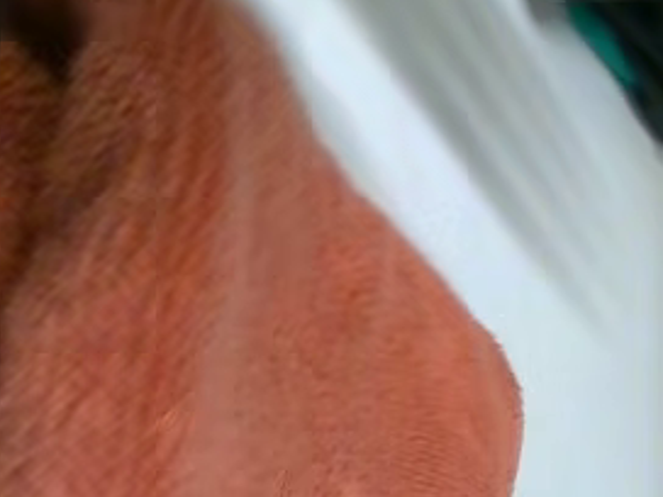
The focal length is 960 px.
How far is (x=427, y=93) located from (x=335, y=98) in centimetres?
6.2

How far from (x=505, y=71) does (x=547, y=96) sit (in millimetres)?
50

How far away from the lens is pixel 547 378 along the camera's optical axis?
1.355 feet

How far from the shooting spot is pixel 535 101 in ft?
1.457

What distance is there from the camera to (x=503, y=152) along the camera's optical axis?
404 mm

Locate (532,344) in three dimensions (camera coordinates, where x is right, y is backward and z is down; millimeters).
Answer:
(85, -405, 40)

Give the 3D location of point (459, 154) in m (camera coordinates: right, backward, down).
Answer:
(0.050, -0.367, -0.036)

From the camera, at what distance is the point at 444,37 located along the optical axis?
36.8 cm

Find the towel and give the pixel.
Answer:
(154, 451)

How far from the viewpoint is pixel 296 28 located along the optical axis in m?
0.287

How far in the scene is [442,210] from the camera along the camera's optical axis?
350 mm

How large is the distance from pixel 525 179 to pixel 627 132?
0.200m

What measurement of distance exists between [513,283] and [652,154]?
0.302 meters

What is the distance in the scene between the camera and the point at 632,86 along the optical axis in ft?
1.924

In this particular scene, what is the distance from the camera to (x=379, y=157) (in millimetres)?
318
